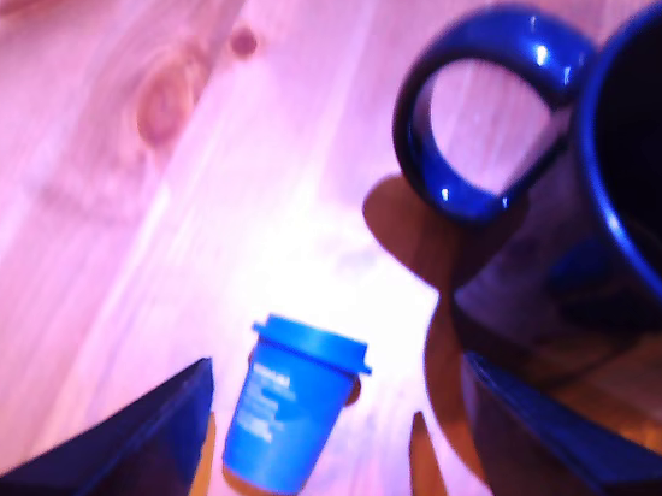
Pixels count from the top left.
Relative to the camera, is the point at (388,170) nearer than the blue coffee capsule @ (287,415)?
no
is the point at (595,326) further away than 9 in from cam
no
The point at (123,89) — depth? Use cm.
roughly 20.4 cm
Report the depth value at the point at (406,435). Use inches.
roughly 6.6 in
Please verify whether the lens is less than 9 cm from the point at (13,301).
no
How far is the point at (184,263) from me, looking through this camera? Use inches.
roughly 7.2 in
